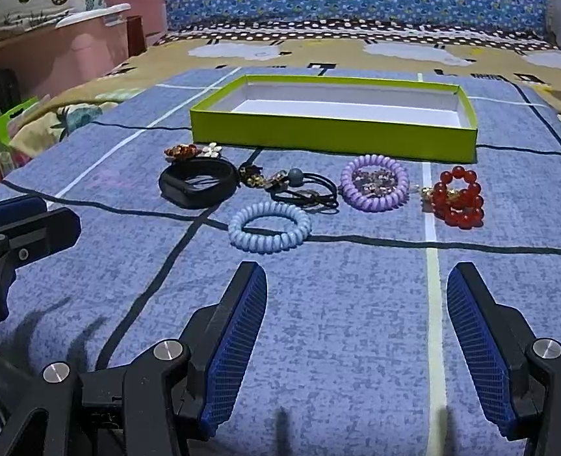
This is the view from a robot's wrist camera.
Q: distance from the point at [38, 288] to the point at [259, 290] (inches)? Roughly is fine.
A: 7 in.
Q: Which of the two, the point at [225, 73] or the point at [38, 288], is further from the camera?
A: The point at [225, 73].
Q: What's the distance between the point at [548, 54] and the point at [225, 73] (inches)? Roughly is fine.
A: 46 in.
Q: Would the point at [524, 406] be more than 2 in from the camera in this shot? Yes or no?
A: Yes.
